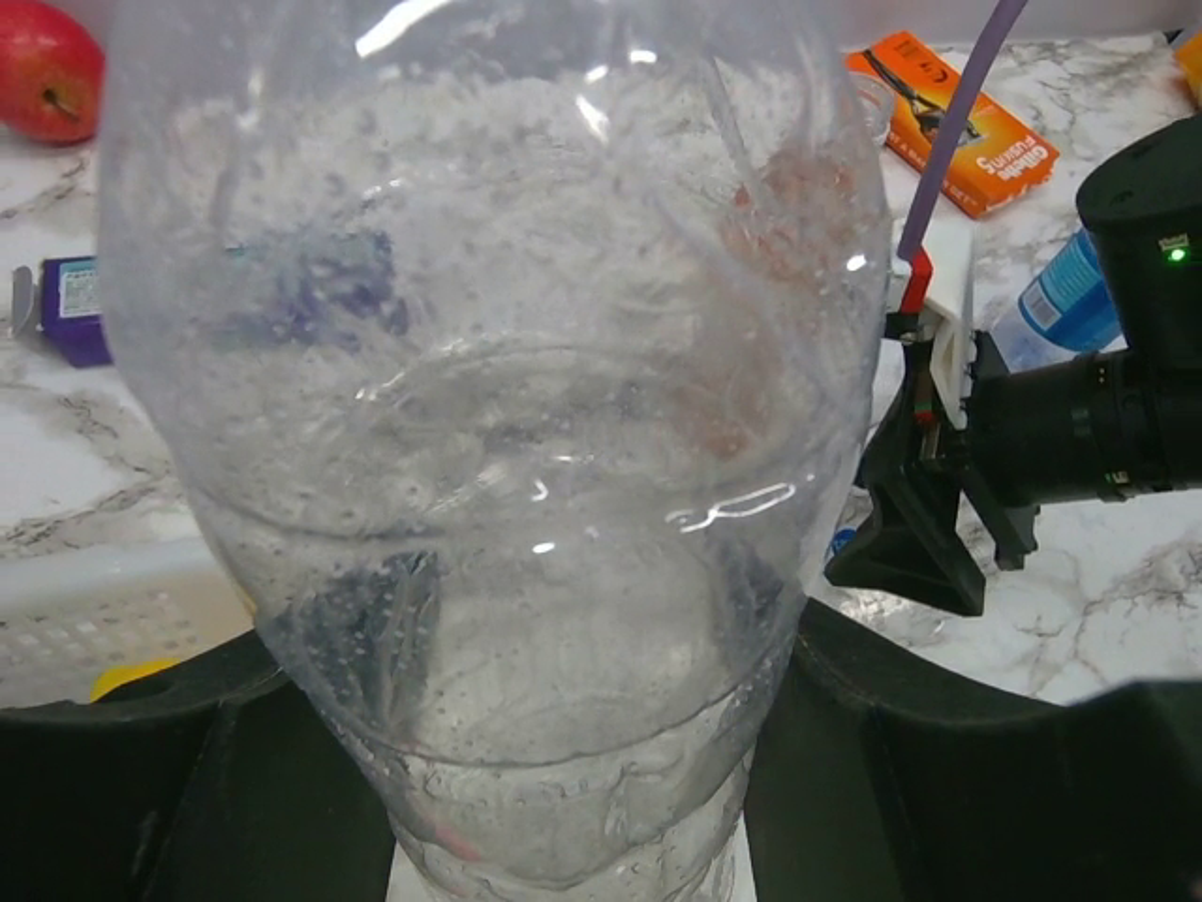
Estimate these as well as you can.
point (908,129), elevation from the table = 18 millimeters
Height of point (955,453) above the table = 163 millimeters
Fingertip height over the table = 253 millimeters
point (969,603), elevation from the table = 102 millimeters
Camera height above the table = 396 millimeters
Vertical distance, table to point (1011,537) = 132 millimeters
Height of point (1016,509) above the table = 138 millimeters
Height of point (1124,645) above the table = 0 millimeters
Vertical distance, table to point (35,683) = 44 millimeters
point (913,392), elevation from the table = 168 millimeters
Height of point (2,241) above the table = 0 millimeters
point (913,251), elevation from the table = 213 millimeters
